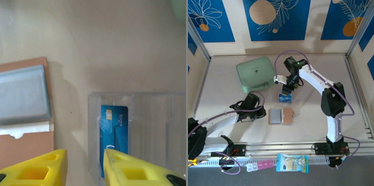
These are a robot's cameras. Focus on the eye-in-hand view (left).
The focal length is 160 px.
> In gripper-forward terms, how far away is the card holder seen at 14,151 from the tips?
around 90 mm
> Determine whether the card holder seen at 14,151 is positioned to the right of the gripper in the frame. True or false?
false
